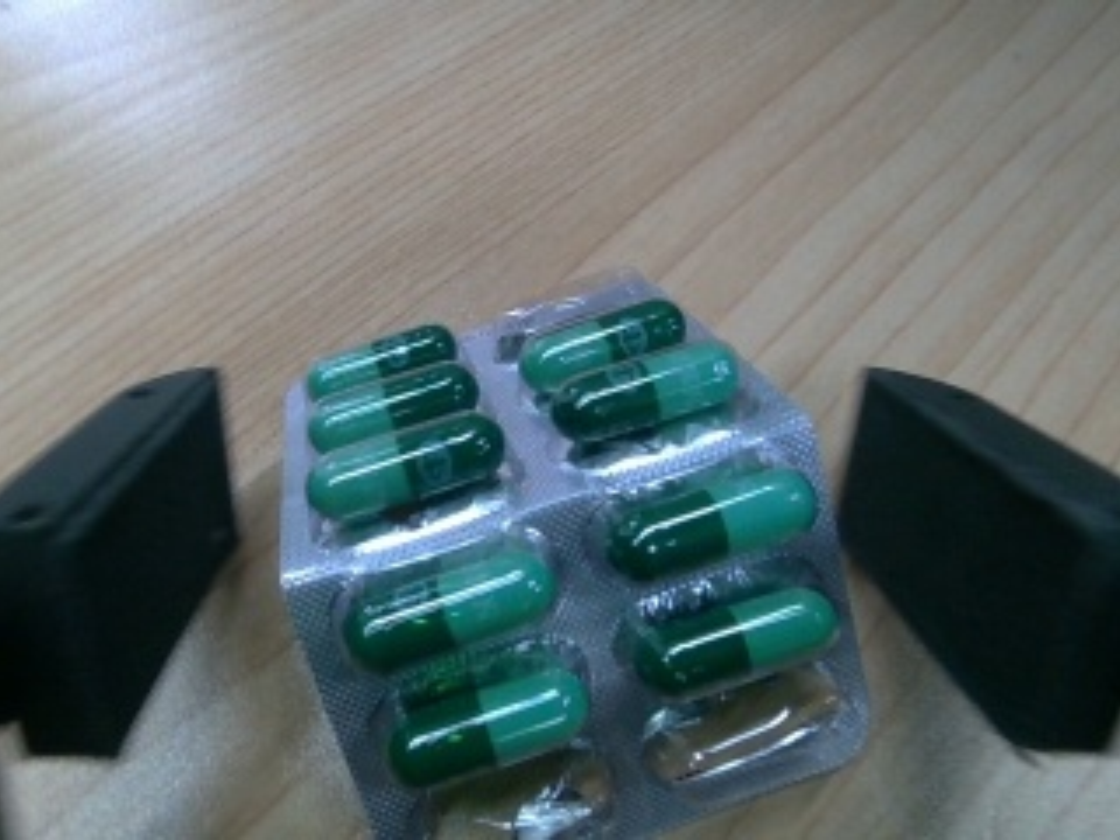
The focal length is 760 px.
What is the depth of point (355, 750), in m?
0.08
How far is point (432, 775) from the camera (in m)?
0.07
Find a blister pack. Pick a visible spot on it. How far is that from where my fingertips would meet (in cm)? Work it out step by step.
Where the fingertips would meet: at (554, 470), depth ≈ 11.4 cm
Blister pack: at (565, 582), depth ≈ 7.8 cm
Forward = object depth - fingertip depth = 7.8 - 11.4 = -3.6 cm
Right of the fingertips ≈ -0.2 cm
Down from the fingertips ≈ 0.9 cm
Total distance = sqrt(forward^2 + right^2 + down^2) = sqrt((-3.6)^2 + (-0.2)^2 + 0.9^2) = 3.7 cm
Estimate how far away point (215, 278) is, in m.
0.12
